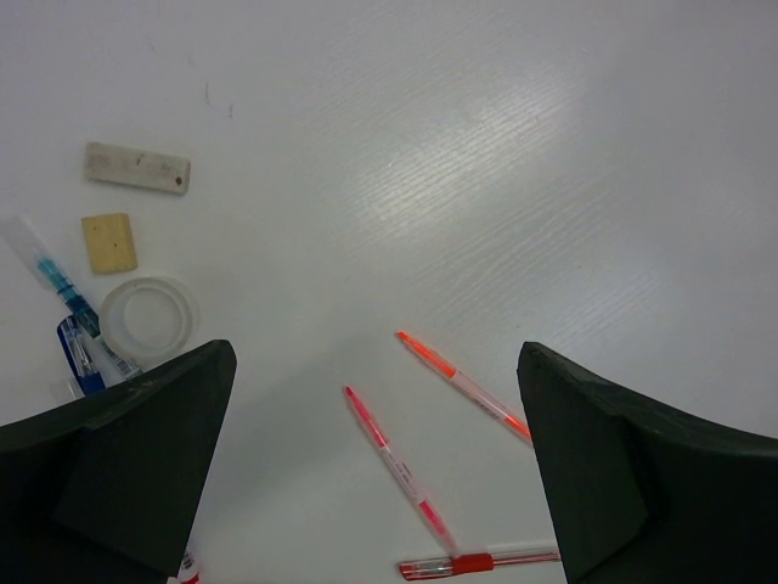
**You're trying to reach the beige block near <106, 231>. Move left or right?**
left

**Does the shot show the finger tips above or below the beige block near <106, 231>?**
below

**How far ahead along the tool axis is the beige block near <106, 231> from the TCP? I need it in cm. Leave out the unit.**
12

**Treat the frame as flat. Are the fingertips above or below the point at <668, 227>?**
below

